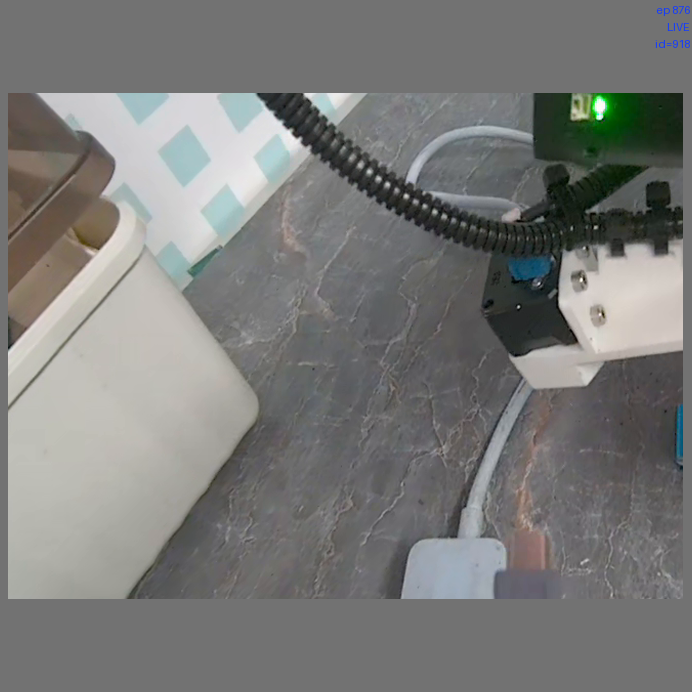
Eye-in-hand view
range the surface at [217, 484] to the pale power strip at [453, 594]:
16.4 centimetres
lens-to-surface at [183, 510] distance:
38.2 centimetres
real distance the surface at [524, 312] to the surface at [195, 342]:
18.1 centimetres
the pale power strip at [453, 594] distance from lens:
27.6 centimetres
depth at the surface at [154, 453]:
35.4 centimetres
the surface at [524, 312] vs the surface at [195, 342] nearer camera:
the surface at [524, 312]
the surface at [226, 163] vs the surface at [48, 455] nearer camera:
the surface at [48, 455]
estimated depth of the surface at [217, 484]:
39.7 centimetres
